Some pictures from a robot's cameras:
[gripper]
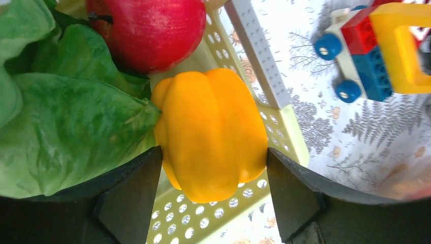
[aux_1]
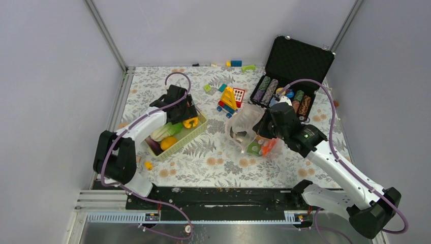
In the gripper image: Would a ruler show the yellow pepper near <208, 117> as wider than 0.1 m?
No.

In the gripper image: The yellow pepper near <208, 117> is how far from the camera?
About 0.131 m.

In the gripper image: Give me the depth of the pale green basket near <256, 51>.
It's 0.141 m away.

